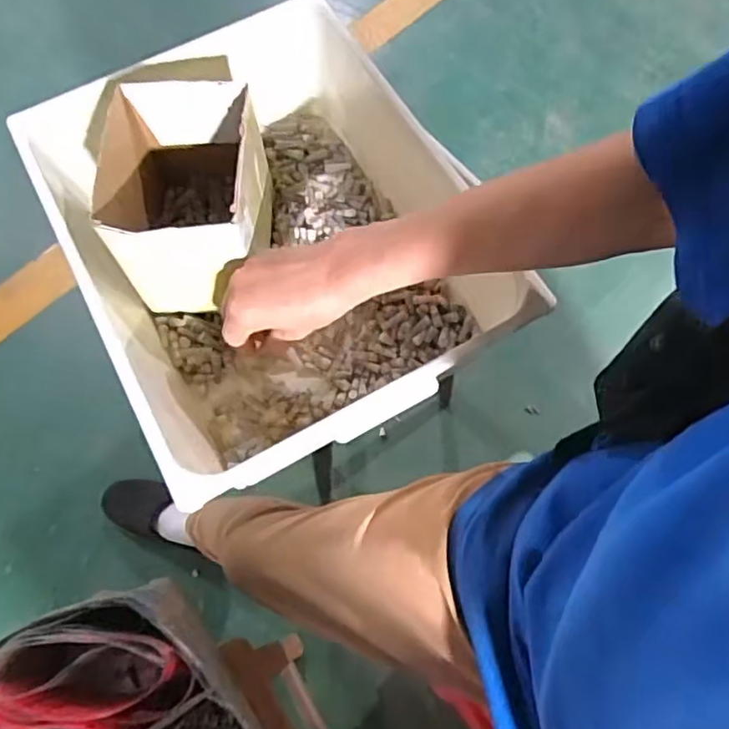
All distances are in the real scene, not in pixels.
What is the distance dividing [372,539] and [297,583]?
8.1 centimetres

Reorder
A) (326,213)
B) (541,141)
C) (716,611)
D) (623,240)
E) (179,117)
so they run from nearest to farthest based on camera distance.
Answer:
(716,611) → (623,240) → (179,117) → (326,213) → (541,141)

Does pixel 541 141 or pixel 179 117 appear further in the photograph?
pixel 541 141

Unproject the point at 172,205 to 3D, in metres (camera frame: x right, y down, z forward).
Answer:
(-0.174, -0.144, 0.562)

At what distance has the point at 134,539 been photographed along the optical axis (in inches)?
39.90

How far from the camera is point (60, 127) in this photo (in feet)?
1.687

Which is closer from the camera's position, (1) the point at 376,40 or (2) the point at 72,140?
(2) the point at 72,140

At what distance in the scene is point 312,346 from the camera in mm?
531

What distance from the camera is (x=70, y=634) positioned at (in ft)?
1.657

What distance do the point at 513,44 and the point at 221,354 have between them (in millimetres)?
1269

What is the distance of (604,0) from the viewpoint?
59.70 inches

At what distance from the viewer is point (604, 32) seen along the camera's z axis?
58.98 inches

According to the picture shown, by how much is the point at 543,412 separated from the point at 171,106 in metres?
0.833

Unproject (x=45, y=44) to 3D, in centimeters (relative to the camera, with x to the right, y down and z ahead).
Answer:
(-89.1, -89.4, 172.5)

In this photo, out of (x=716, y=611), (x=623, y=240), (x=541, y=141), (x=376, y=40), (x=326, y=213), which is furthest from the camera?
(x=376, y=40)

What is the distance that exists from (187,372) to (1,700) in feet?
0.946

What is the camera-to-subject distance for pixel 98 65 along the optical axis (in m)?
1.772

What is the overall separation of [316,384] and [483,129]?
1.067 meters

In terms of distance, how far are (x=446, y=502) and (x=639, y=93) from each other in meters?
1.326

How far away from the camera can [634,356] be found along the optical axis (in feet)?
1.423

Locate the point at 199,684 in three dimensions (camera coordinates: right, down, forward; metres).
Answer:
(-0.135, 0.261, 0.514)

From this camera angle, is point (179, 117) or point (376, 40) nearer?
point (179, 117)

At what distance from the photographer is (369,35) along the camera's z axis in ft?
5.093
